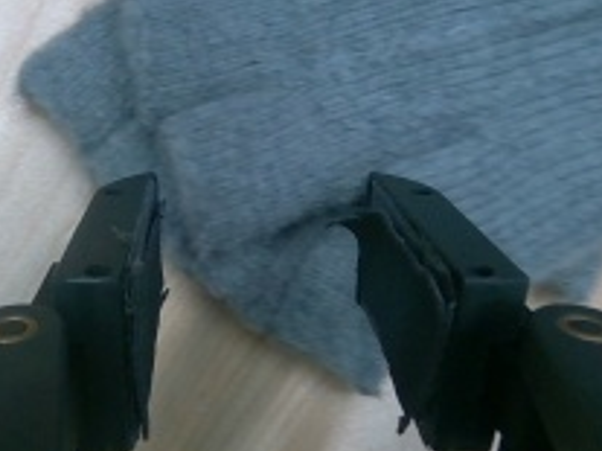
Operator: How far is the spot at pixel (554, 39) from me, looking through this camera?
Robot: 121 mm
Operator: From the camera, how far is the grey fabric at (420, 50)?
Robot: 115 mm
Operator: Which is the more distant of the spot at pixel (364, 42) and the spot at pixel (597, 353)?
Robot: the spot at pixel (364, 42)
Operator: I want to know how far the spot at pixel (175, 71) is from the camera.
Robot: 104 mm
Operator: Depth to the spot at pixel (202, 219), please.
Robot: 101 mm
Operator: What distance is the spot at pixel (164, 248) from the camera at?
Robot: 114 mm
Operator: How far from the camera would you say the spot at pixel (426, 158) is?
Robot: 111 mm
